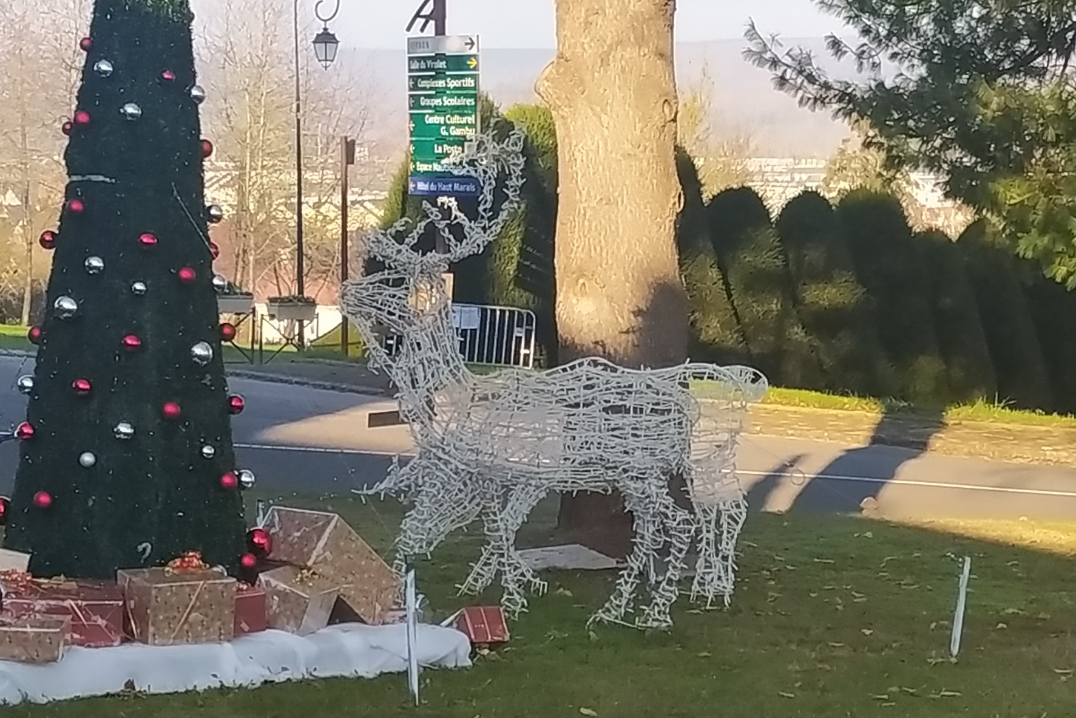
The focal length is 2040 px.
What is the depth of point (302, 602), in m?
8.22
